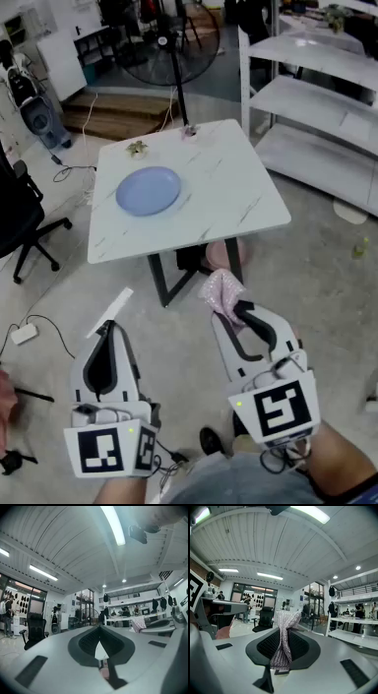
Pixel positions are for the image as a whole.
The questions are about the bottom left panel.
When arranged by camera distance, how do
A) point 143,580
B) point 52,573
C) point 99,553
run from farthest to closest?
1. point 143,580
2. point 52,573
3. point 99,553

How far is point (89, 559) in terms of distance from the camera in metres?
1.649

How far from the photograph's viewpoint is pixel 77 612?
467.9 cm

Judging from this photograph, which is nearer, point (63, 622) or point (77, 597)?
point (63, 622)

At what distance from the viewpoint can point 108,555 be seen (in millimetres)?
1465

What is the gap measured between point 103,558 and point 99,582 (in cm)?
131.9

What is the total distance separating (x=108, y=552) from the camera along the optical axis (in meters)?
1.353

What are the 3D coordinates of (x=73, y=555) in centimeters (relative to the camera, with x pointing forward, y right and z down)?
(145.1, -68.3, -142.7)

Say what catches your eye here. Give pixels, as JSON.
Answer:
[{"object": "scrubber", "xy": [55, 620]}]

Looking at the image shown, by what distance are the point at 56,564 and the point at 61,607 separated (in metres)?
2.621

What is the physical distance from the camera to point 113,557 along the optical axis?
1330mm

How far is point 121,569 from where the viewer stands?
77.38 inches

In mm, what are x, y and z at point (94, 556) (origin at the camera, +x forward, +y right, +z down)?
(1533, 6, -1426)

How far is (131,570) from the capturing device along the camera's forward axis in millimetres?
1980

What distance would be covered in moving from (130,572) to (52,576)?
335.4 cm

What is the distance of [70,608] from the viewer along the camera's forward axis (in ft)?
13.848

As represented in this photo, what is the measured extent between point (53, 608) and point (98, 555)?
3.506 meters
